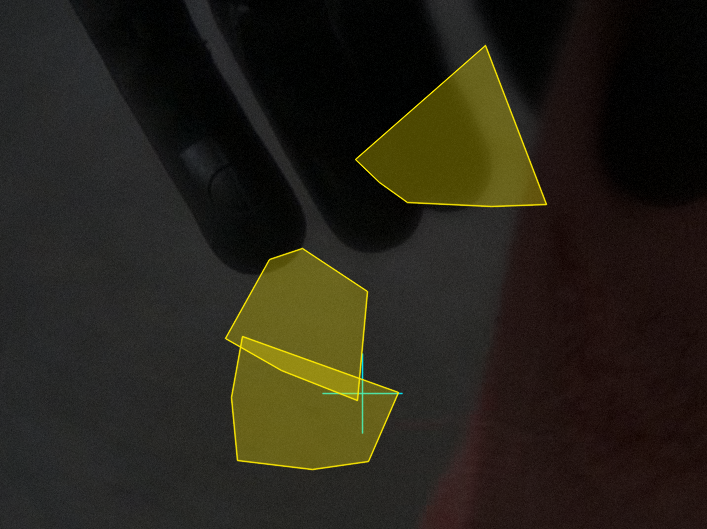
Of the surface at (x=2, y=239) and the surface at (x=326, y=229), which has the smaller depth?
the surface at (x=326, y=229)

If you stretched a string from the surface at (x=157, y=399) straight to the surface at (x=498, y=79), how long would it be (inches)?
15.9 inches

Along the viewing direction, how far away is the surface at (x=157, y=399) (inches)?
27.4 inches

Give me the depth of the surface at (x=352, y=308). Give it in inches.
25.3 inches

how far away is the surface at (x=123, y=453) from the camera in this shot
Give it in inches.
27.2 inches

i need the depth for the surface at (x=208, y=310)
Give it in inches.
27.8 inches

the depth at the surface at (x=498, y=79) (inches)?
26.1 inches

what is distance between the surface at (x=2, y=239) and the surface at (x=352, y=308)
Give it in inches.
16.7 inches

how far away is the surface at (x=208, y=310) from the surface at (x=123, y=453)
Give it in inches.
5.5 inches

